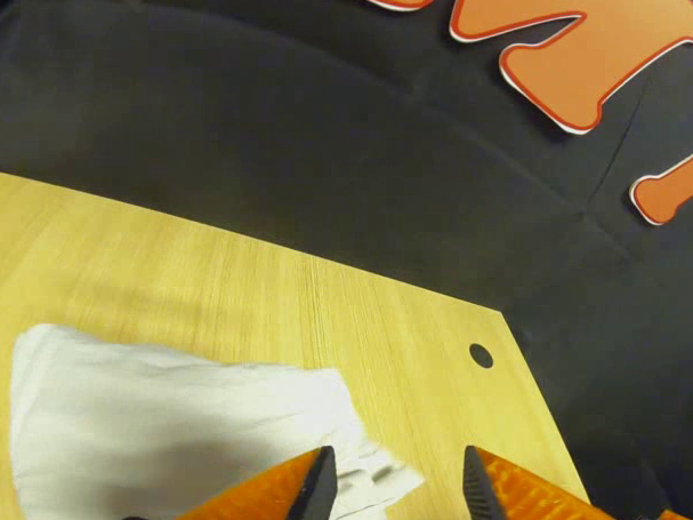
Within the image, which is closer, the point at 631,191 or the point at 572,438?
the point at 631,191

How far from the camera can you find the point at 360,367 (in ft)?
1.524

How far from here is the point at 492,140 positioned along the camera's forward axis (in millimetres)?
358

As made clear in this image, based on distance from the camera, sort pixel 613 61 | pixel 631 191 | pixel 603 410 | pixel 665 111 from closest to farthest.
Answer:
pixel 613 61, pixel 665 111, pixel 631 191, pixel 603 410

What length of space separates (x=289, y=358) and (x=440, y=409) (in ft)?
0.770

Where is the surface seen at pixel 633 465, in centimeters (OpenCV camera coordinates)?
(61.1, 49.7, 47.4)

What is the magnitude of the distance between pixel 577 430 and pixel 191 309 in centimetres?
80.3

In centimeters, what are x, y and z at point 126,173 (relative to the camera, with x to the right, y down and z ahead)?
(-30.9, -14.4, 42.3)

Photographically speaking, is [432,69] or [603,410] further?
[603,410]

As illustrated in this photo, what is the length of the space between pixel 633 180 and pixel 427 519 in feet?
1.878

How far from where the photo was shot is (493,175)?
15.65 inches

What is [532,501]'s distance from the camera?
7.8cm

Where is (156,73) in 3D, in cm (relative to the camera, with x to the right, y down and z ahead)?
(-21.7, -23.7, 30.8)

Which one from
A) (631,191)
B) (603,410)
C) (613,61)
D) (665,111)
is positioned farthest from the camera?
(603,410)

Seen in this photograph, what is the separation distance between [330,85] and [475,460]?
14.28 inches

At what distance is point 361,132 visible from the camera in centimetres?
36.8

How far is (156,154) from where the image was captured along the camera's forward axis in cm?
39.9

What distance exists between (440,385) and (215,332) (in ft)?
1.095

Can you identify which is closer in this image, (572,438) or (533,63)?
(533,63)

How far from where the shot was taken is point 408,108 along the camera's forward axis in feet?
1.113

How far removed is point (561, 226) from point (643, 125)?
0.705ft

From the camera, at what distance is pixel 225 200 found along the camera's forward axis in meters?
0.468

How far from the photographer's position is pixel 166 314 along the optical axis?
1.282 feet
